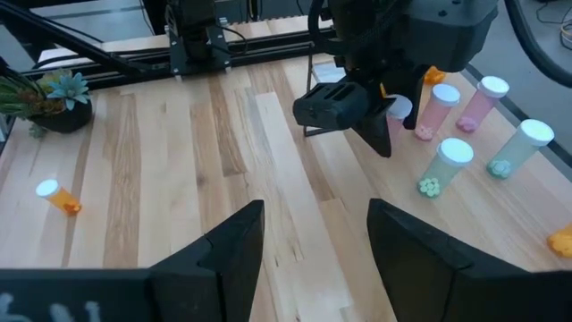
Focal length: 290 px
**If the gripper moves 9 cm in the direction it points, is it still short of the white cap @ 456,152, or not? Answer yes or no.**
yes

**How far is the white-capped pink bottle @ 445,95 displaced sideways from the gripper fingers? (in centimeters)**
It's 14.1 cm to the right.

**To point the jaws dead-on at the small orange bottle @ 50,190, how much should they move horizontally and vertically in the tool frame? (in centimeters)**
You'd move 33.1 cm to the left and 11.4 cm down.

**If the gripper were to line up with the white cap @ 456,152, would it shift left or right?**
Easy: right.

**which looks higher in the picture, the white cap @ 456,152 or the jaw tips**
In the picture, the white cap @ 456,152 appears higher than the jaw tips.

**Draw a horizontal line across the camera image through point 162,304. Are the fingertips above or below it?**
The fingertips appear above point 162,304 in the camera image.

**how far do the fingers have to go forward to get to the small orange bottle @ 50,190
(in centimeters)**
That'd be 24.8 cm.

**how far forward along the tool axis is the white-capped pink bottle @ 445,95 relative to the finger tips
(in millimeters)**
It's 192 mm.

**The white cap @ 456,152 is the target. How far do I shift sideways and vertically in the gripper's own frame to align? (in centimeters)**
To line the gripper up with the white cap @ 456,152 in its own frame, it should move 12.7 cm to the right and 2.1 cm down.

